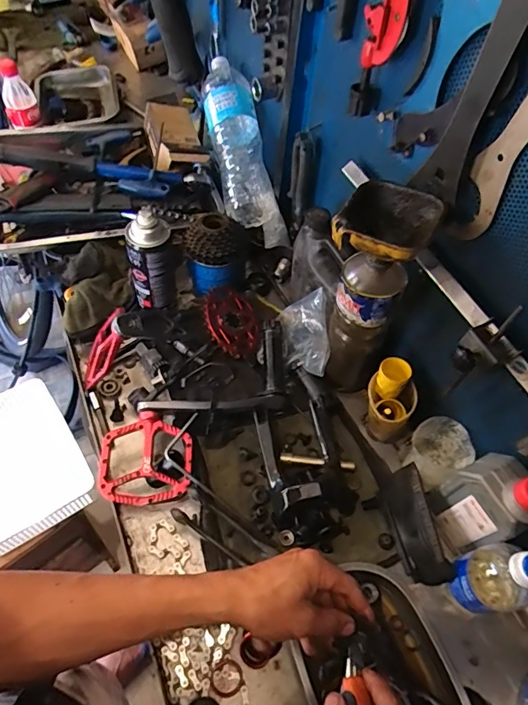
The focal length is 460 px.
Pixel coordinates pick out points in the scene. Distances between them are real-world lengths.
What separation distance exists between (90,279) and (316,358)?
369mm

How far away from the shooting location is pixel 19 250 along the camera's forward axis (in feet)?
2.36

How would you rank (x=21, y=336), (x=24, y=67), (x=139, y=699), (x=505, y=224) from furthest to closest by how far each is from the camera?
(x=21, y=336)
(x=24, y=67)
(x=139, y=699)
(x=505, y=224)

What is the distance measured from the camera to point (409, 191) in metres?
0.48

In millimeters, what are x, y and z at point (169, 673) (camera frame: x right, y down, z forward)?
(-99, 336, 482)

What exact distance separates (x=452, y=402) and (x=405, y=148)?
29.2 centimetres

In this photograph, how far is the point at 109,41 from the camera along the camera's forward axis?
1.34 meters

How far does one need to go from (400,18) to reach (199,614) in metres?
0.58

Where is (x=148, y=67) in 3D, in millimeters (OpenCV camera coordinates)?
(-319, -788, 1274)

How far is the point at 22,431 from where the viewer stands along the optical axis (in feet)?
3.79

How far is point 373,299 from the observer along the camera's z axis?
514 mm

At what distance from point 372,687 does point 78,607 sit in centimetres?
25.0

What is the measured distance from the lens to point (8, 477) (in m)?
1.18

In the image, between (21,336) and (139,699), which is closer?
(139,699)

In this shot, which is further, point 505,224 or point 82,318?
point 82,318

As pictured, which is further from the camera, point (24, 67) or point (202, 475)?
point (24, 67)

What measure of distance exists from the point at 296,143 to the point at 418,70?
0.26 metres

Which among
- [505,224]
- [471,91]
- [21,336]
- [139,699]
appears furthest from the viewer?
[21,336]

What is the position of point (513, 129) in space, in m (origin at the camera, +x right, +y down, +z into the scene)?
(0.214, -0.191, 0.394)

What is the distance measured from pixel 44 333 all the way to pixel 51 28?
919 mm

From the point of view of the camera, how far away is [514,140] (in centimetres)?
39.7

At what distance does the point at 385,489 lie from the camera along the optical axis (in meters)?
0.60

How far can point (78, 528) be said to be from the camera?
3.565 ft
